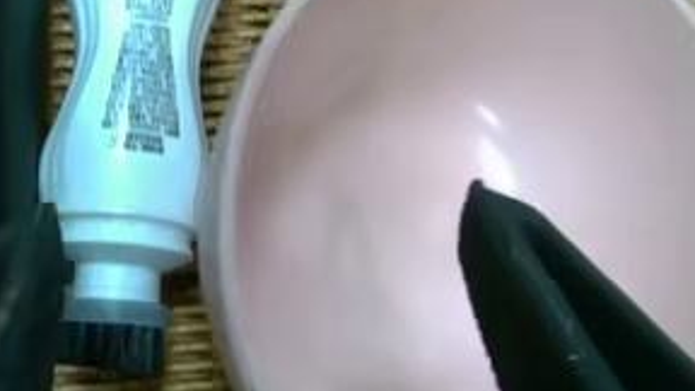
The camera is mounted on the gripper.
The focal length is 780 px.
[request] Please tell me the depth of the bowl at [382, 228] as seen from the camera. Roughly is fine. Write numbers in words.
[reply] twenty-three centimetres
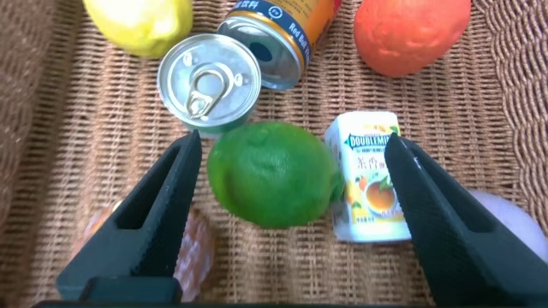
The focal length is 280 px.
[request] Please tell me the depth of the spot at pixel [412, 185] as seen from the camera. Roughly is fine. Write numbers in words.
[reply] eleven centimetres
